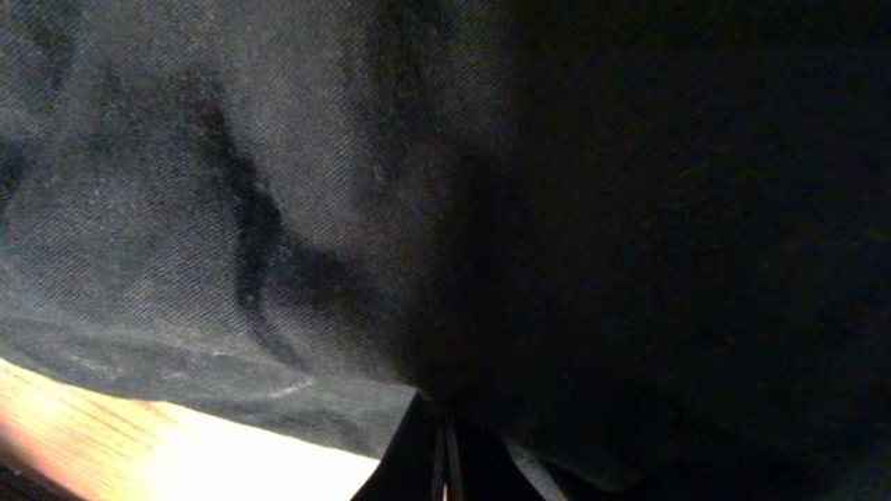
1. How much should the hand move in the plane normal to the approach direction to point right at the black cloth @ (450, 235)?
Right: 0.2 cm, up: 3.8 cm
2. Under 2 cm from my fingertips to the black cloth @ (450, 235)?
No
